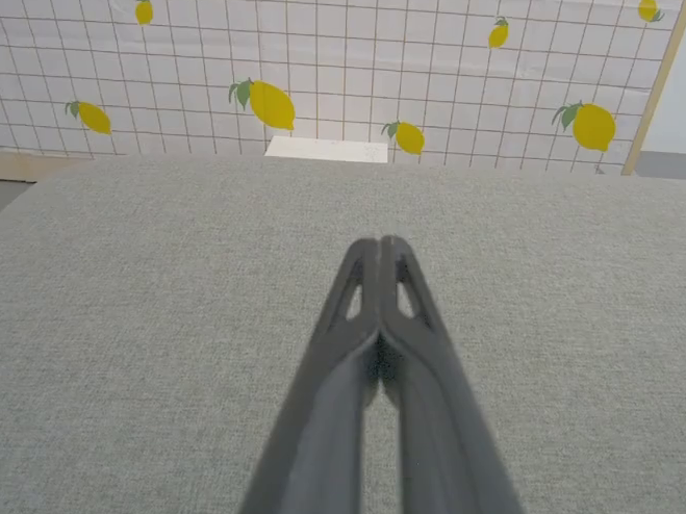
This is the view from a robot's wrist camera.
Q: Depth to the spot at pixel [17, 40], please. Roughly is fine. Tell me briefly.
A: The spot at pixel [17, 40] sits about 89 cm away.
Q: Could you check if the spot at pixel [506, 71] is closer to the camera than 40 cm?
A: Nope
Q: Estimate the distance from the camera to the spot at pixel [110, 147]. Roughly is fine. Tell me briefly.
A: Maybe 101 cm.
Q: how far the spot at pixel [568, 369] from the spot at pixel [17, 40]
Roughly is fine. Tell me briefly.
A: Straight line: 104 cm.
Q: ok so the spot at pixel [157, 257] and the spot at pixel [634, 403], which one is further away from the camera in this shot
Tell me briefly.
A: The spot at pixel [157, 257] is the more distant one.
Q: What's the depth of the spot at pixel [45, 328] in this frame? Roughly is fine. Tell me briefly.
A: Close to 30 cm.
